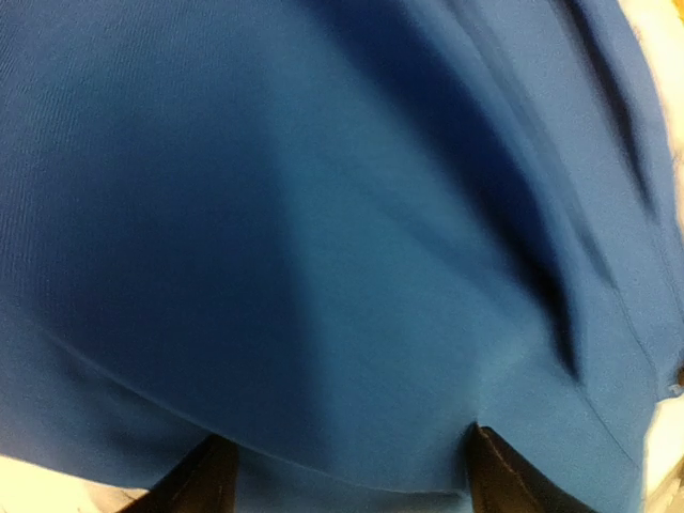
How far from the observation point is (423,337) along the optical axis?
0.317 ft

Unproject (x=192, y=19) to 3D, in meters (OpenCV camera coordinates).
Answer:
(-0.043, -0.067, 0.077)

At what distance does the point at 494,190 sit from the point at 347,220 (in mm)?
49

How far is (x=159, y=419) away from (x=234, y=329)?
3.4cm

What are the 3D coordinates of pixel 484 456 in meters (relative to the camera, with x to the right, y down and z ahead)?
(0.032, 0.046, 0.073)

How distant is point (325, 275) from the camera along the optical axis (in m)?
0.09

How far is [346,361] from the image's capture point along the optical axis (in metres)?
0.09

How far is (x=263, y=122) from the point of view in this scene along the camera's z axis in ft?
0.28

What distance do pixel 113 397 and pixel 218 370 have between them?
0.03 meters

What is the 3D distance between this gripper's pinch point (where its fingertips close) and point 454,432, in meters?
0.03

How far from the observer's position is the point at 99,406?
76mm

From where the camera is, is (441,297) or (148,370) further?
(441,297)

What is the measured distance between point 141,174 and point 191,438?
69 mm

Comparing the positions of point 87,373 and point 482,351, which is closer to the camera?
point 87,373

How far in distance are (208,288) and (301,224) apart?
27 mm

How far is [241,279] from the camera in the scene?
8.2 cm

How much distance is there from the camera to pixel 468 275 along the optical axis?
0.349 ft

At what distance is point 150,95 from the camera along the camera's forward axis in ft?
0.24

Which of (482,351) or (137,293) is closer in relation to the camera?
(137,293)

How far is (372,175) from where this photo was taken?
0.10 m

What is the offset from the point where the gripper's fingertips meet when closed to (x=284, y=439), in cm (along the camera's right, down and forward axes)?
(-1.7, -0.8, -0.9)

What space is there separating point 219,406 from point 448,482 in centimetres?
7.4

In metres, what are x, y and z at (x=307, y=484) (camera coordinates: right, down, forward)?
(-0.012, 0.065, 0.092)

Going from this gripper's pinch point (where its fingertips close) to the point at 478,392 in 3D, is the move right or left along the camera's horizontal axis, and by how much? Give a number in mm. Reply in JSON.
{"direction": "right", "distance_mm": 40}
